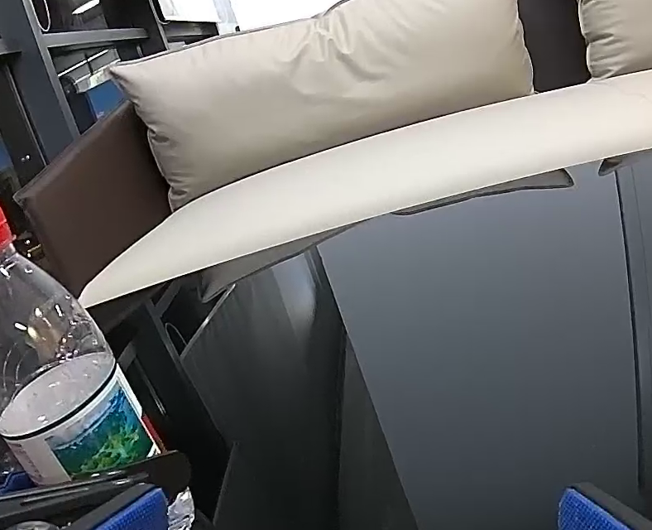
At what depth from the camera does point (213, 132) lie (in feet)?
4.835

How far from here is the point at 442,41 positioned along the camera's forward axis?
1449 mm

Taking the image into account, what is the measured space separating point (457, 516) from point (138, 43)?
12.202 feet

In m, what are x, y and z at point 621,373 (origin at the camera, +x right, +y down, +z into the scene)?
(0.177, 0.061, 0.333)

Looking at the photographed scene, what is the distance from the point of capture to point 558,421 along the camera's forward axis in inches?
12.37

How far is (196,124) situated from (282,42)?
29.1 cm

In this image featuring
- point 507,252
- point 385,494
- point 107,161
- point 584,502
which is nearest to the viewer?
point 584,502

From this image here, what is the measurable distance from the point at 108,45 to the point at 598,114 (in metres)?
2.837

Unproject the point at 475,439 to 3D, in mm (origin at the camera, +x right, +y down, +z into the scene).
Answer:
(83, 96, 324)

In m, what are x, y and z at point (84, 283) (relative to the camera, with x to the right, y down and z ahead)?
(-0.448, 0.025, 1.082)

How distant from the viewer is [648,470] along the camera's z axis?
0.254 m

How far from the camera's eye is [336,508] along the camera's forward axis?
30.7 cm

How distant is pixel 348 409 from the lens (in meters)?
0.397

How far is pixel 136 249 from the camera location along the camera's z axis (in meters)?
1.245

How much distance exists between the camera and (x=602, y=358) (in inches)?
13.96

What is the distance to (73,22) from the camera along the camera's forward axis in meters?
2.796

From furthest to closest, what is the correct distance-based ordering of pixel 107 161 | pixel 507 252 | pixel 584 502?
pixel 107 161 → pixel 507 252 → pixel 584 502

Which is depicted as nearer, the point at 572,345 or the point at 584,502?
the point at 584,502

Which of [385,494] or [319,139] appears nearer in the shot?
[385,494]

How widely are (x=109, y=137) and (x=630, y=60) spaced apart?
4.463 ft

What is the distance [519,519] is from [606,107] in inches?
43.68

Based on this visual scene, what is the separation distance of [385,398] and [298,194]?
31.43 inches
